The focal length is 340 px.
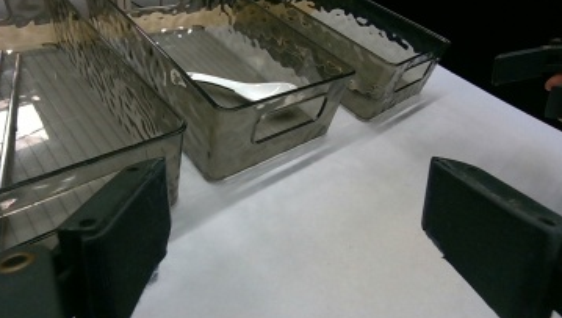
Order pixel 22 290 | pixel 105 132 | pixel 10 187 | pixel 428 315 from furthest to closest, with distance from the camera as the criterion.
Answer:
pixel 105 132 > pixel 428 315 > pixel 10 187 > pixel 22 290

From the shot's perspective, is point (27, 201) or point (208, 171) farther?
point (208, 171)

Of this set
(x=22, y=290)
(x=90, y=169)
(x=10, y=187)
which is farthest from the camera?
(x=90, y=169)

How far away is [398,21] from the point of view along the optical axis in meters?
0.475

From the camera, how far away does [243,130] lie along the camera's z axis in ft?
0.834

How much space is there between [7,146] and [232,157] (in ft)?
0.561

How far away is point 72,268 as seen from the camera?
6.4 cm

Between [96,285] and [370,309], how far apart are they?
0.684 feet

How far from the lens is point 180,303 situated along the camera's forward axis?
0.673 ft

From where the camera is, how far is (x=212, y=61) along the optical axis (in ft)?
1.342

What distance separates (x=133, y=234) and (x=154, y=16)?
41.7 cm

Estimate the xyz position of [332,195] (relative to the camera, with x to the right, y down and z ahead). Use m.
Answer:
(0.045, 0.032, 0.301)

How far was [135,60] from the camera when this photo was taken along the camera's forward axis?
1.005 ft

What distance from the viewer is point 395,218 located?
29.9 centimetres

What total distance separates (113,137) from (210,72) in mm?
148

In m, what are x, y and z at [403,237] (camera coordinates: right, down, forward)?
(0.101, 0.065, 0.286)

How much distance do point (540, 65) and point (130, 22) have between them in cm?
35.4

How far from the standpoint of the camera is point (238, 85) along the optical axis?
0.359 meters

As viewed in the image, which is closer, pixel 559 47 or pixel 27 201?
pixel 27 201

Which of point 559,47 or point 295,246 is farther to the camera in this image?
point 559,47

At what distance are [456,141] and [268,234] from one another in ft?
0.924

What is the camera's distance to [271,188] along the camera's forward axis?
28.9 centimetres

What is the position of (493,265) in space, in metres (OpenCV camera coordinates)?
(0.046, 0.023, 0.075)
